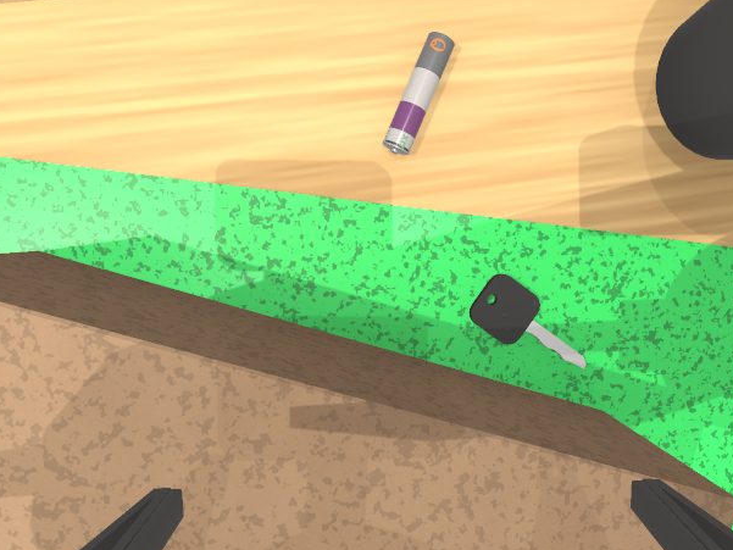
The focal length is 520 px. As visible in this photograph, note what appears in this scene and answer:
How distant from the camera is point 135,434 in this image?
0.124m

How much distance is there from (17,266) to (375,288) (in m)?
0.115

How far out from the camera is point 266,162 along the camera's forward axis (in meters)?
0.194

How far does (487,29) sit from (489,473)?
159mm

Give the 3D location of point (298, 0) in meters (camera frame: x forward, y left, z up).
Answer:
(0.190, 0.025, 0.101)

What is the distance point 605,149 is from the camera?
20.3cm

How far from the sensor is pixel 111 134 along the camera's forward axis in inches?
7.47

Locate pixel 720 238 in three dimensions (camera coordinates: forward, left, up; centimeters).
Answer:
(21.0, -14.7, 1.5)

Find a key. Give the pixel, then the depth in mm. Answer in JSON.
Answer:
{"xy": [515, 316], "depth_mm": 201}

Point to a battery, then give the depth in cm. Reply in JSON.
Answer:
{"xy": [418, 93], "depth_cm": 18.6}

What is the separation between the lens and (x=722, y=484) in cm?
21.7

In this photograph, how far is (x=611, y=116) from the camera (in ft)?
0.664

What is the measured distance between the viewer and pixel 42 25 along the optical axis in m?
0.185

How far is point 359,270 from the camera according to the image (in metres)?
0.198

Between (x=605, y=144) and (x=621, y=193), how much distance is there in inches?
0.81
